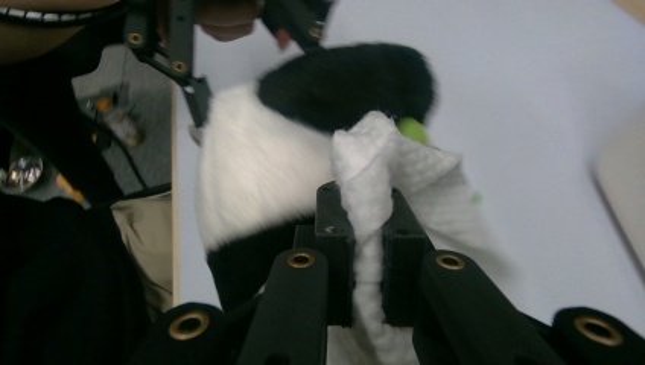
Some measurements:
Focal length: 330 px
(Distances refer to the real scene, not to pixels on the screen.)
the spot at (388, 227) to the spot at (14, 178) dist:
1489 mm
depth at the spot at (388, 227):
80 mm
camera range to the spot at (411, 20):
390 mm
measured depth of the spot at (359, 152):
87 mm
estimated 3D distance, the spot at (344, 242) to the spot at (411, 20):
388 mm
more distant: the spot at (344, 242) or the spot at (14, 178):
The spot at (14, 178)
